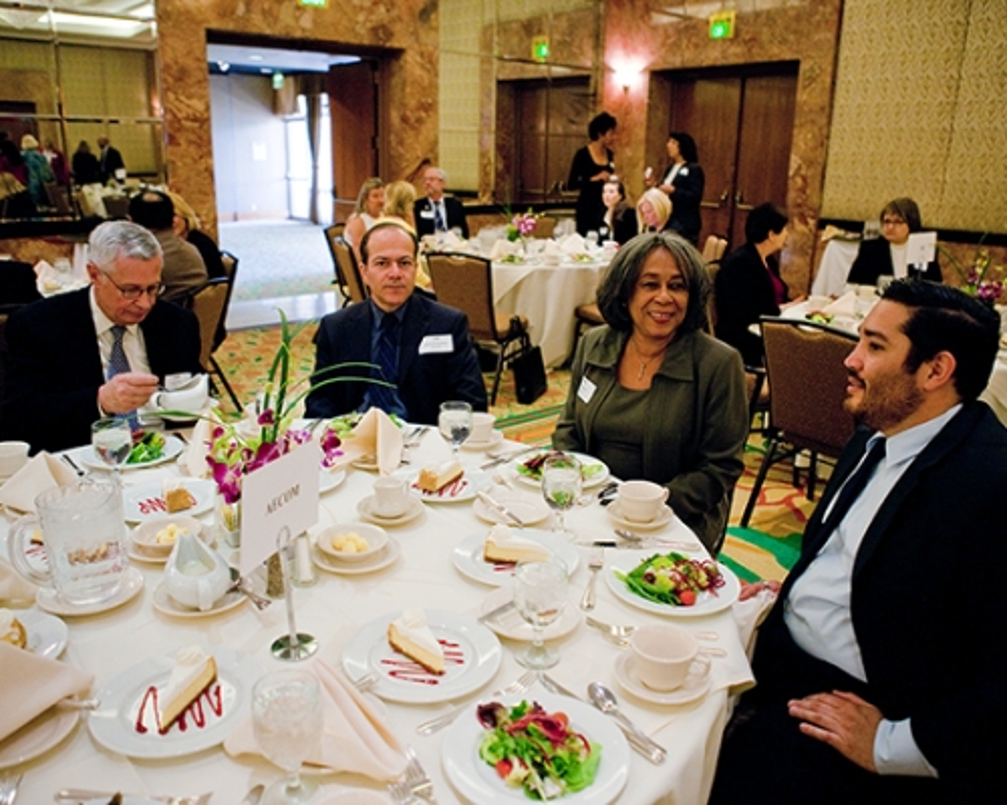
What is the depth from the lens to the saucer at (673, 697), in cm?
127.1
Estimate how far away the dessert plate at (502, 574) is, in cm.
166.8
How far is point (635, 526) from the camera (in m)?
1.869
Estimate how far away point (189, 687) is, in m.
1.195
